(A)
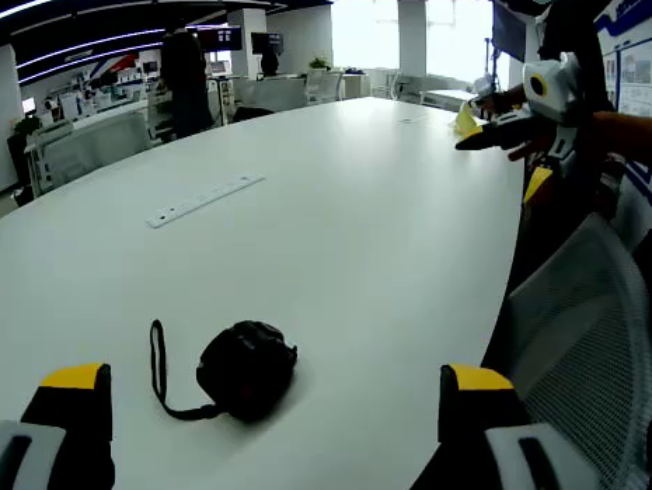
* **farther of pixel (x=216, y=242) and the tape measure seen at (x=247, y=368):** pixel (x=216, y=242)
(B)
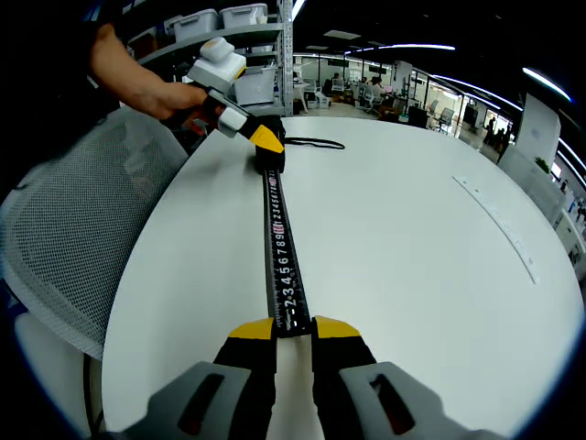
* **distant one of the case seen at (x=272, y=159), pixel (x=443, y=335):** case seen at (x=272, y=159)
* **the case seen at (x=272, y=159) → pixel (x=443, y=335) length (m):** 0.3
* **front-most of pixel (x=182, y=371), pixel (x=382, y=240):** pixel (x=182, y=371)
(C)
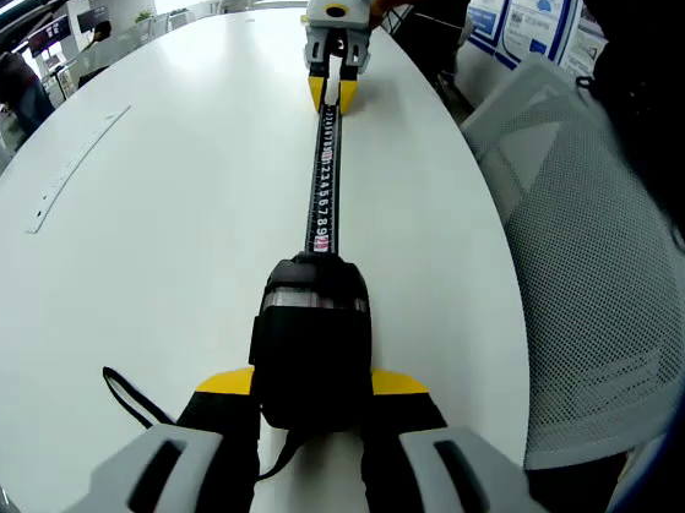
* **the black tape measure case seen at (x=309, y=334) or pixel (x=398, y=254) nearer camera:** black tape measure case seen at (x=309, y=334)
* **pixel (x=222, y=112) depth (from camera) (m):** 0.3
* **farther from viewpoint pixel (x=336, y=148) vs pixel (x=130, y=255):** pixel (x=336, y=148)
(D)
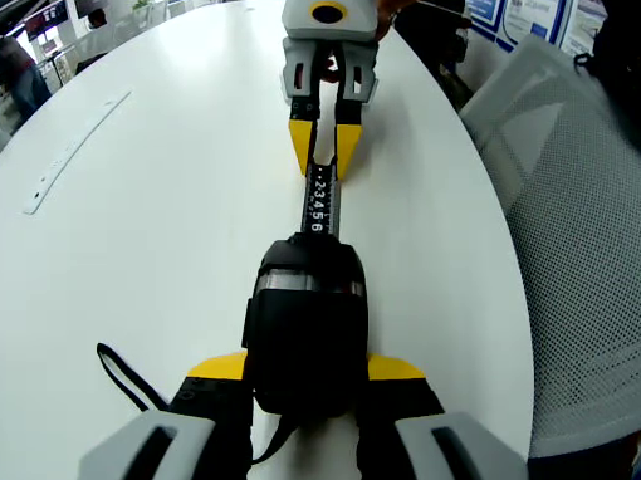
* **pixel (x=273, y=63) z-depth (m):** 0.4
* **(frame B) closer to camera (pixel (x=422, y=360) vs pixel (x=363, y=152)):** pixel (x=422, y=360)
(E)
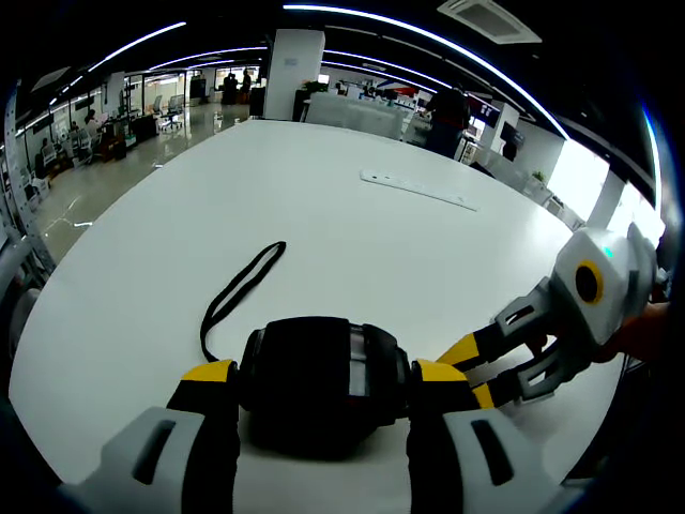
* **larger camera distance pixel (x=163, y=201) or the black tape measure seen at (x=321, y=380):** pixel (x=163, y=201)
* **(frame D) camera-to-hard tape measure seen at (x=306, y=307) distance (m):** 0.1
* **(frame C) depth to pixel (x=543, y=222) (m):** 0.2
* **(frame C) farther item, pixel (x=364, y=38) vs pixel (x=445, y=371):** pixel (x=364, y=38)
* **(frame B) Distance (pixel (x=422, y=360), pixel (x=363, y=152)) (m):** 0.4
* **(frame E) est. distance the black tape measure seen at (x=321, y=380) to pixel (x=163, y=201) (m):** 0.3
